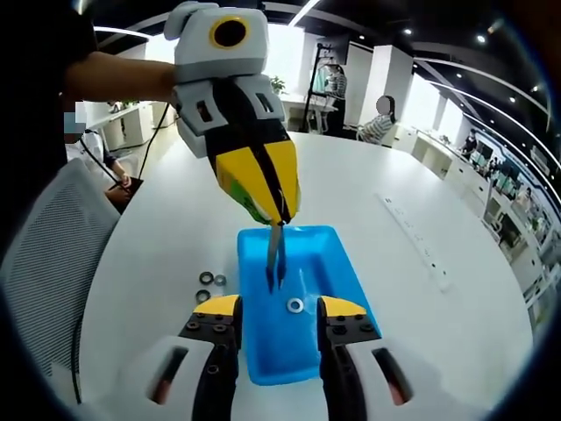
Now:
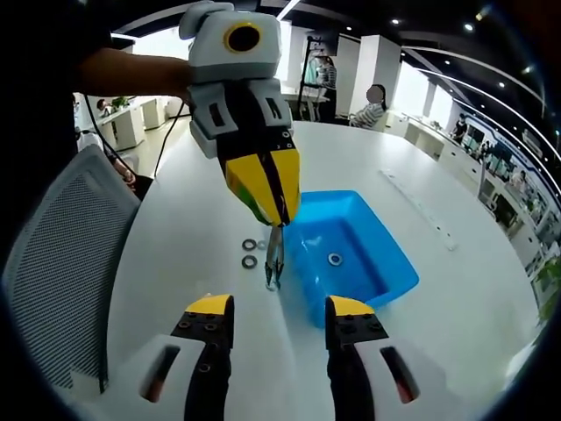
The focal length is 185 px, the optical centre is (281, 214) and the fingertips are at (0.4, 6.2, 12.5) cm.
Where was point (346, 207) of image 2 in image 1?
[321, 244]
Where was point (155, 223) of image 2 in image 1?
[137, 232]
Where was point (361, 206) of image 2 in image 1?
[335, 244]
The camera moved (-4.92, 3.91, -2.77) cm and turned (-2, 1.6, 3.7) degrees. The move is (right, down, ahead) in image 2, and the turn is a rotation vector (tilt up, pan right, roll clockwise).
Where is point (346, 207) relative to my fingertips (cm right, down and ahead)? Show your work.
Match in image 1: (321, 244)
Lens distortion: small
With the camera's turn undone = (321, 244) rotated by (2, -1.6, -3.7) degrees = (317, 235)
Shift in x = 317 - 346 = -29 px
Pixels from centre = 317 - 281 = 36 px
Depth = (focal length × move right - pixels from centre × move ahead) / shift = (185 × (-4.92) - 36 × (-2.77)) / (-29) = (-910.2 - (-99.72)) / (-29) = -810.48 / (-29) = 27.9 cm
Right of the camera ≈ 10.2 cm
Down from the camera ≈ -1.1 cm
Offset = (right, down, depth) - fingertips = (10.2, -1.1, 27.9) - (0.4, 6.2, 12.5) = (9.8, -7.3, 15.4) cm
Between the fingers? no
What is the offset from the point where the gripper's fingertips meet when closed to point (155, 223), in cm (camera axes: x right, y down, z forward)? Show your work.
Match in image 1: (137, 232)
Lens distortion: too large to triangulate
Estimated depth ≈ 24.8 cm
Right of the camera ≈ -20.2 cm
Down from the camera ≈ 1.4 cm
Offset = (right, down, depth) - fingertips = (-20.2, 1.4, 24.8) - (0.4, 6.2, 12.5) = (-20.6, -4.8, 12.3) cm
Between the fingers? no
